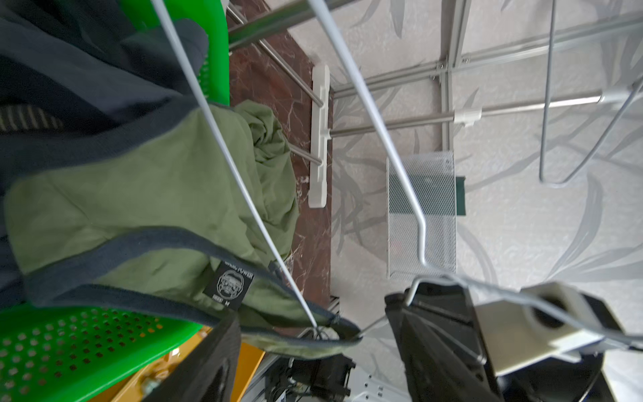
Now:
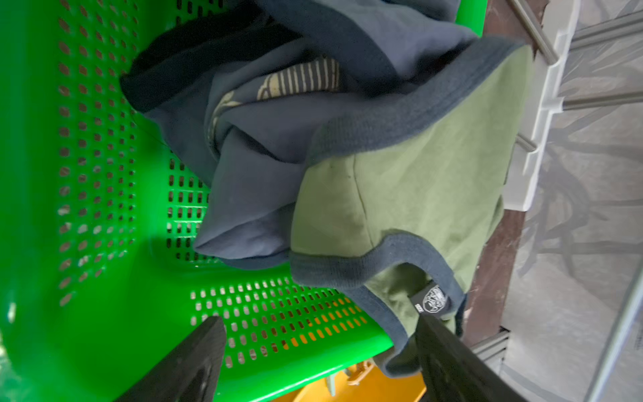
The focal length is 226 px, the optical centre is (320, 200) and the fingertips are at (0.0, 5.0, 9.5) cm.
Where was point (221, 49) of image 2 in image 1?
out of view
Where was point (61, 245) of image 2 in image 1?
out of view
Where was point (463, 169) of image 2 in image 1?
[197, 177]
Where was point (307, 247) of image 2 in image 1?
[34, 262]
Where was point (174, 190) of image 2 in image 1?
out of view
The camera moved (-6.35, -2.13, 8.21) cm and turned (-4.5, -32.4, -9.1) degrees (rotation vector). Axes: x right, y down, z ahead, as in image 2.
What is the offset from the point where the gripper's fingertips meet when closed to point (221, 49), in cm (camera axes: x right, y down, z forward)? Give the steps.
Same point in image 1: out of view, so can't triangulate
Estimated depth ≈ 13.0 cm
Right of the camera ≈ -5.7 cm
Down from the camera ≈ -8.1 cm
From the fingertips = (right, down, depth) - fingertips = (-5.7, -8.1, 13.0) - (0.0, 5.0, 9.5) = (-5.7, -13.1, 3.5) cm
Between the fingers? no
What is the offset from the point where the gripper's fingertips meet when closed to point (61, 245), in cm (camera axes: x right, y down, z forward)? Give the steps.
Same point in image 1: out of view, so can't triangulate
Estimated depth ≈ 8.9 cm
Right of the camera = (x - centre x) * depth / focal length = (61 - 320) * 8.9 / 226 = -10.2 cm
Down from the camera = (y - centre y) * depth / focal length = (245 - 200) * 8.9 / 226 = 1.8 cm
From the fingertips = (right, down, depth) - fingertips = (-10.2, 1.8, 8.9) - (0.0, 5.0, 9.5) = (-10.2, -3.2, -0.6) cm
Between the fingers? no
